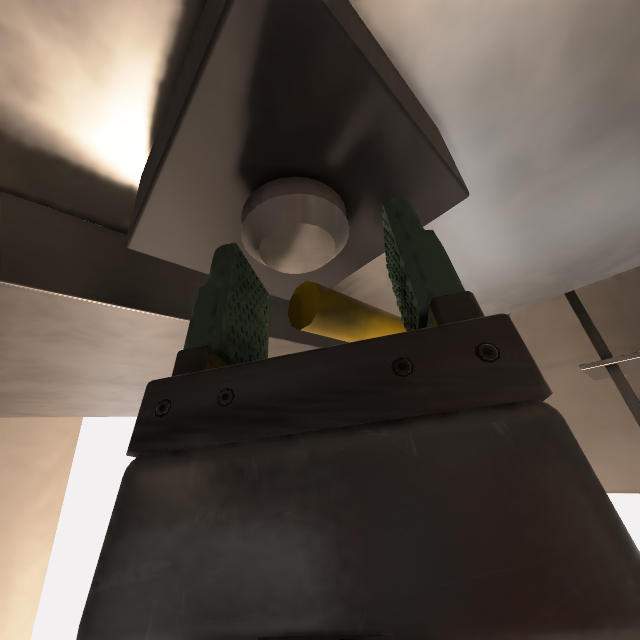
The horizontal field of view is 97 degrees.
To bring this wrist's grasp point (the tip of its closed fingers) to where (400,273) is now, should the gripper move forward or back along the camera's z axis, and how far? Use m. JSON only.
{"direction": "back", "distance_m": 0.034}

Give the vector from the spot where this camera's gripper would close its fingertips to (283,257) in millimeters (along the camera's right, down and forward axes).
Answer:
(-17, -1, 8)

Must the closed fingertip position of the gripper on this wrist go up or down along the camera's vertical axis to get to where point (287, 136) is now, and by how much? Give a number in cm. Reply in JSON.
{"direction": "up", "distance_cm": 3.8}

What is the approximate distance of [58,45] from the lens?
113mm

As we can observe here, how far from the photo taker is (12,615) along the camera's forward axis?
2.58 metres

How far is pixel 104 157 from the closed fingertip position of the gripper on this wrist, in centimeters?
13.5

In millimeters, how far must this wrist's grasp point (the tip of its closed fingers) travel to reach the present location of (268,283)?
67

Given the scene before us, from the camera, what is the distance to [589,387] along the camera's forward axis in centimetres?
71.4

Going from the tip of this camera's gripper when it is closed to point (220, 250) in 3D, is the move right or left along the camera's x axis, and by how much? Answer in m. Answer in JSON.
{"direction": "left", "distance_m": 0.040}

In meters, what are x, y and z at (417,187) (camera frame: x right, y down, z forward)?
(0.045, -0.061, 0.129)

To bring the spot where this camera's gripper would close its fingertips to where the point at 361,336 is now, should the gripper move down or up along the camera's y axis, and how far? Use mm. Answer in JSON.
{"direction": "down", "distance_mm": 37}

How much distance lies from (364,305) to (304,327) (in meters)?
0.04

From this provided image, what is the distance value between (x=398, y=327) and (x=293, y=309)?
0.197 feet

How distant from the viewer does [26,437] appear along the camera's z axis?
3.06 m

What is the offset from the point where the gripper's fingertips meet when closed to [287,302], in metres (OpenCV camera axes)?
(-0.032, 0.011, 0.161)

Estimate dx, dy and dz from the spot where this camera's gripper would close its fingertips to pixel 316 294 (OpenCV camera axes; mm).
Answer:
(0, 19, -13)

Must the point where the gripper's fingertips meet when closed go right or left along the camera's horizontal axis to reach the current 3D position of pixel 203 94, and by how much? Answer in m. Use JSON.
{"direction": "left", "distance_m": 0.035}

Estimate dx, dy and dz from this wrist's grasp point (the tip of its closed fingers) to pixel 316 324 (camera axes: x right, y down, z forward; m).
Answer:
(0.000, 0.031, -0.013)

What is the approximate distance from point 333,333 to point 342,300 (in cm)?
1.5

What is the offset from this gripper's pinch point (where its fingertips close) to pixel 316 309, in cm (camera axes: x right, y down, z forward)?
(0.0, 2.5, -1.5)
